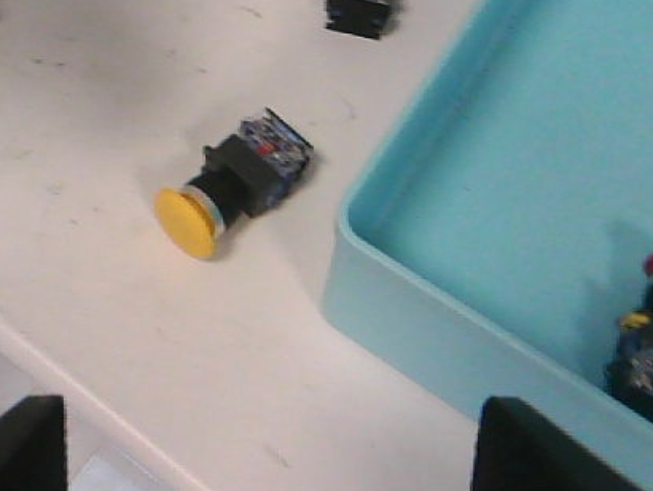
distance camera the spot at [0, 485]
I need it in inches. About 3.4 inches
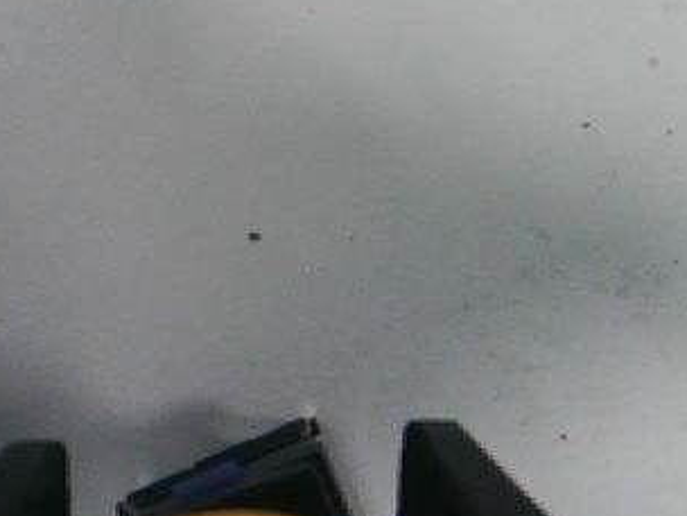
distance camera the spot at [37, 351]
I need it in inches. About 7.0 inches
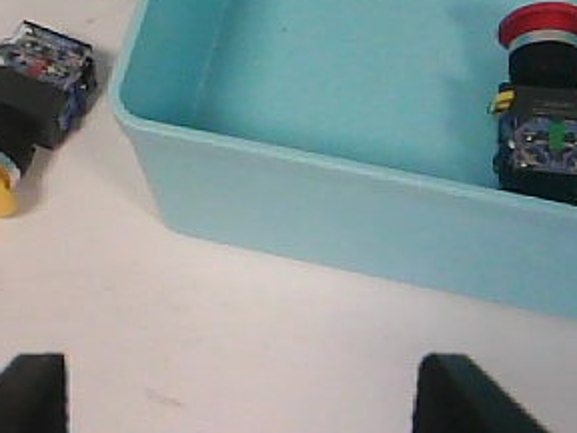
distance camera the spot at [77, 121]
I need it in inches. About 16.7 inches
